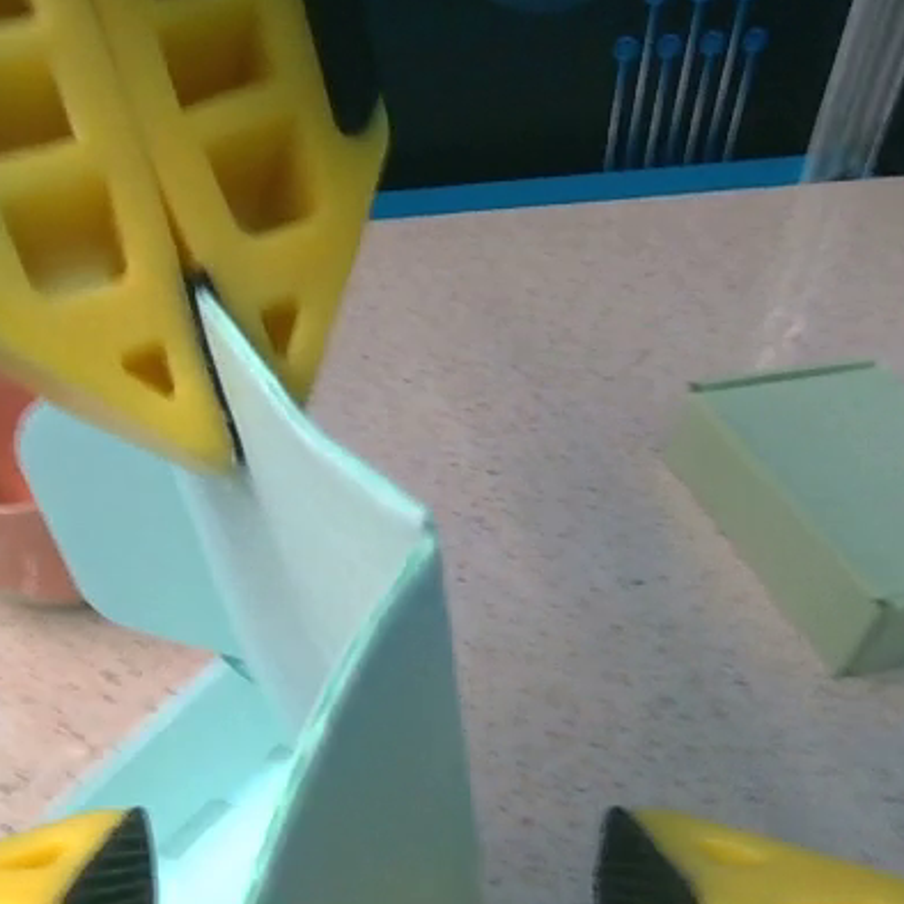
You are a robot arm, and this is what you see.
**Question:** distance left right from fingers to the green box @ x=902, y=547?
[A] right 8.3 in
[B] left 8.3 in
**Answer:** [A] right 8.3 in

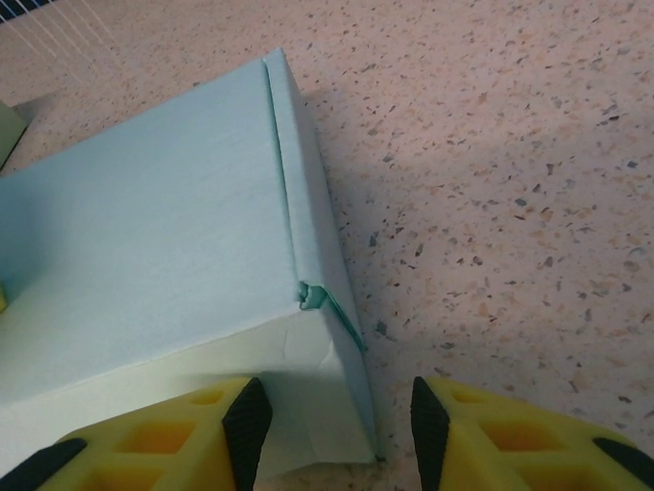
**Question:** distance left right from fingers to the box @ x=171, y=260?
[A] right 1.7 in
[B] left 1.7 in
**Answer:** [B] left 1.7 in

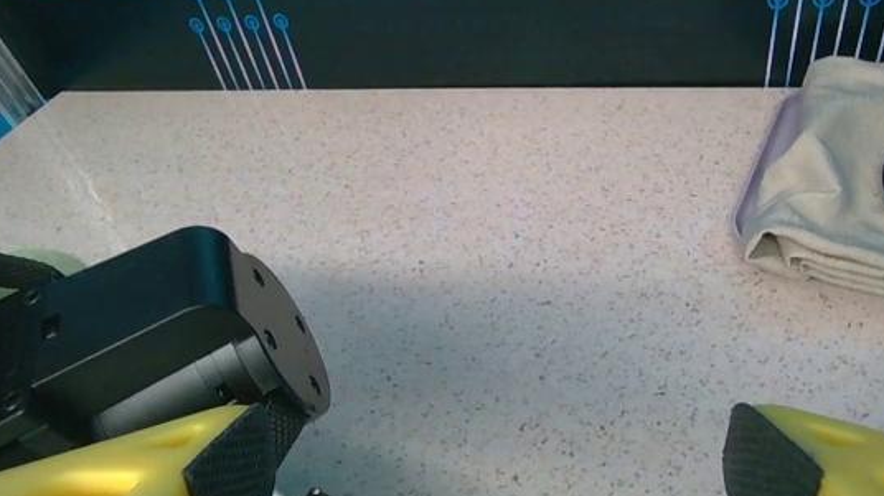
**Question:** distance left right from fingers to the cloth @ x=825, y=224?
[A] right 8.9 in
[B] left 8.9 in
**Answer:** [A] right 8.9 in

